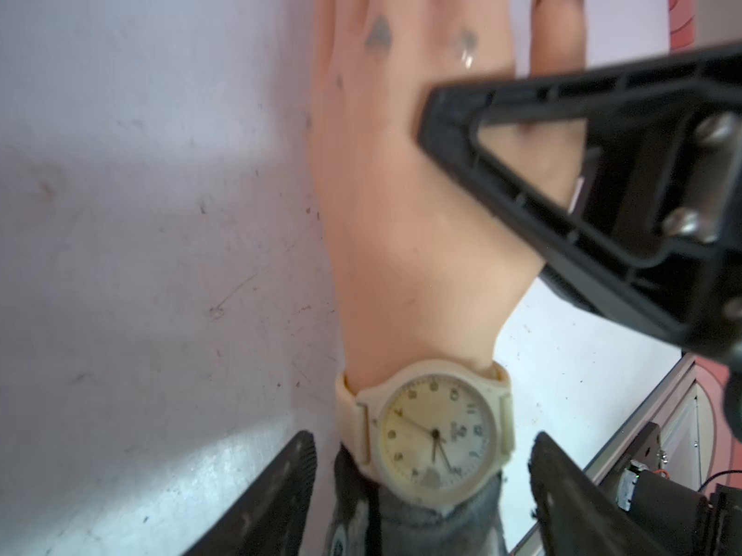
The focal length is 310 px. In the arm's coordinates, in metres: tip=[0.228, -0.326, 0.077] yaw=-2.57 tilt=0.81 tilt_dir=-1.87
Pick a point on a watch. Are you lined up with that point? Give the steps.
Watch: at (437, 432)
Where the gripper would land if lowered vertically: (416, 450)
Error right in the image ≈ 0.000 m
Error up in the image ≈ 0.009 m
Image right, in the arm's axes = (cos(yaw), sin(yaw)) = (cos(-2.57), sin(-2.57)) = (-0.841, -0.541)
Image up, in the arm's axes = (-sin(yaw), cos(yaw)) = (0.541, -0.841)
Move = error right * image right + error up * image up = 0.000 * (-0.841, -0.541) + 0.009 * (0.541, -0.841) = (0.005, -0.008) m
New position = tip + move = (0.228, -0.326) + (0.005, -0.008) = (0.233, -0.334) m
Distance to move = sqrt(0.005^2 + (-0.008)^2) = 0.009 m
Lined up (within 0.02 m)? 0.009 < 0.02, so yes
